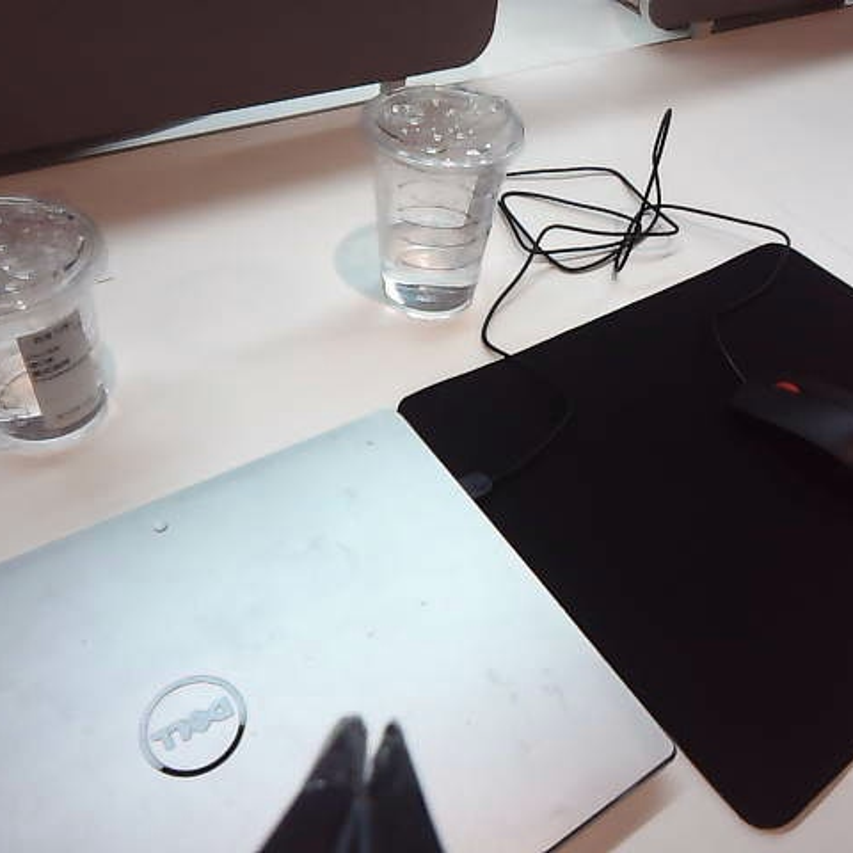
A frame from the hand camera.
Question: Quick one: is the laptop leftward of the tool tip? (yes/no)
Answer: Yes

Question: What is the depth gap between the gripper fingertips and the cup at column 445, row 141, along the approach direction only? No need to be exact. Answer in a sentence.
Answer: The approach depth from the fingertips to the cup at column 445, row 141 is about 0.42 meters.

